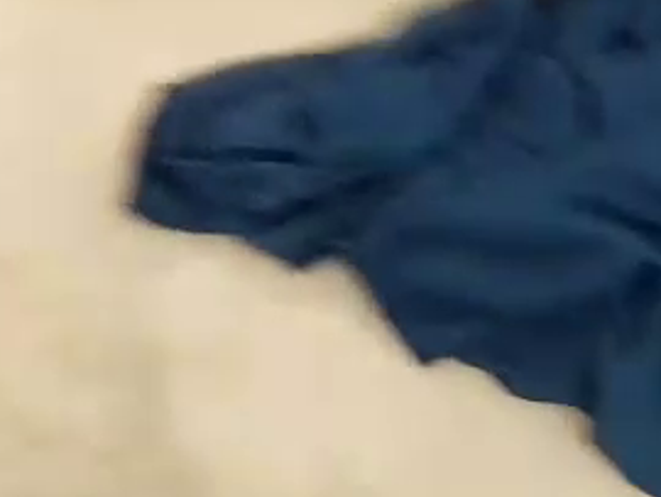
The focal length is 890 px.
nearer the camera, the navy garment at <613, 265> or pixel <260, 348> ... the navy garment at <613, 265>
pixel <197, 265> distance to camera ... 382 millimetres
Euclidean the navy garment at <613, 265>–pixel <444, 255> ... 66 millimetres
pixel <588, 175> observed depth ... 318 millimetres
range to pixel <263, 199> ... 359 millimetres
